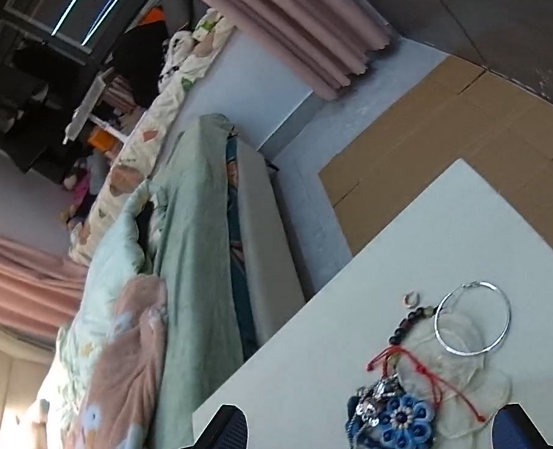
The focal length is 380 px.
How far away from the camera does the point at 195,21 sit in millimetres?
1546

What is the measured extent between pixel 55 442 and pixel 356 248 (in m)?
1.332

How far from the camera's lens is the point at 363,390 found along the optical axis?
0.794 feet

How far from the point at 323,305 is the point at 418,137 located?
874 mm

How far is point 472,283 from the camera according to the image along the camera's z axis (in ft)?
0.716

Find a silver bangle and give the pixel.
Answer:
(474, 319)

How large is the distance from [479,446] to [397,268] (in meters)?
0.151

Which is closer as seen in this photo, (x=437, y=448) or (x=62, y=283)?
(x=437, y=448)

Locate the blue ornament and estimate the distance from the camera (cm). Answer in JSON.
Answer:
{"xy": [400, 425], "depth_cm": 19.3}

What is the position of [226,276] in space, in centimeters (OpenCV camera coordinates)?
(-10.7, 10.5, 78.7)

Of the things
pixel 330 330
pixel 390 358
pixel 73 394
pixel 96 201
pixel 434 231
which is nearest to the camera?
pixel 390 358

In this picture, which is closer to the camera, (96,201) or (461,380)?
(461,380)

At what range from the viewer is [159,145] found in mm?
1694

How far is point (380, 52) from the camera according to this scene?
5.188 feet

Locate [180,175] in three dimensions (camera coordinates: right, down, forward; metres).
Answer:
(-0.317, -0.169, 1.204)

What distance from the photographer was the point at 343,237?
109.7cm

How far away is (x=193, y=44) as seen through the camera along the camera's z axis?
61.47 inches

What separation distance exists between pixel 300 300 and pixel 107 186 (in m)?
1.328

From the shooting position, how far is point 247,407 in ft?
1.171
